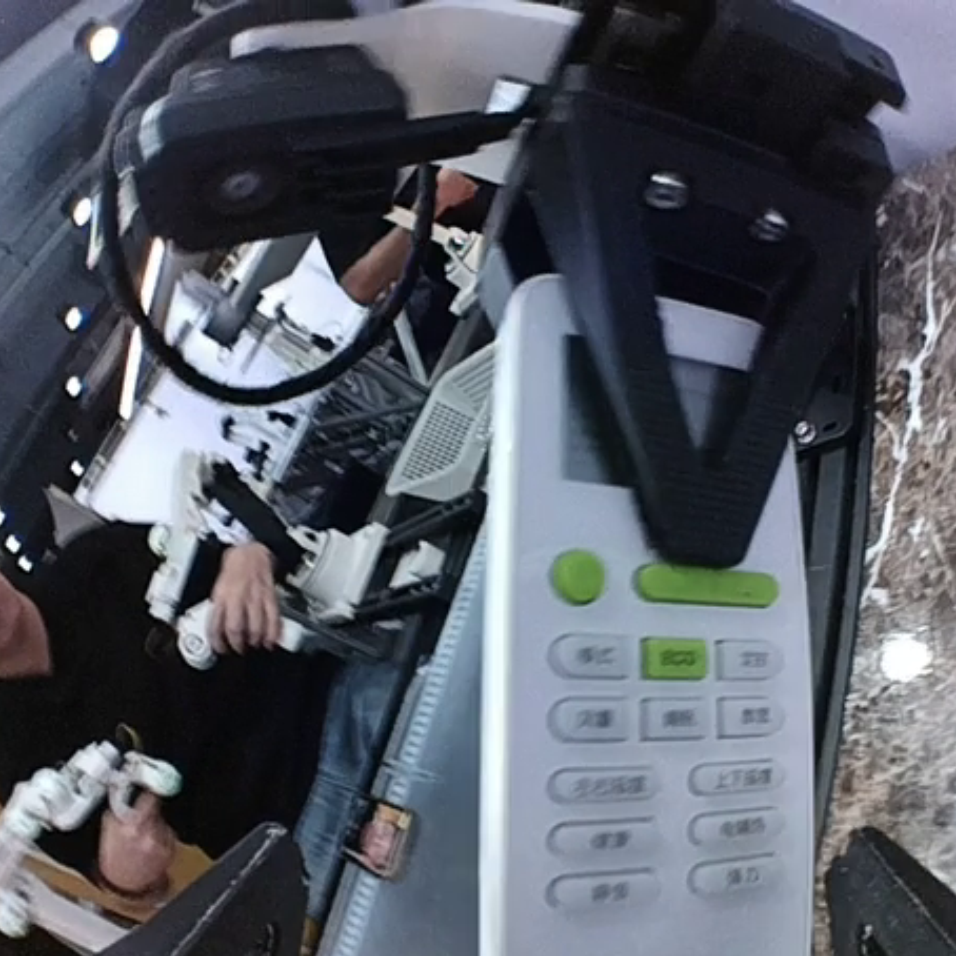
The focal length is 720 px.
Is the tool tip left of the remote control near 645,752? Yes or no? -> Yes
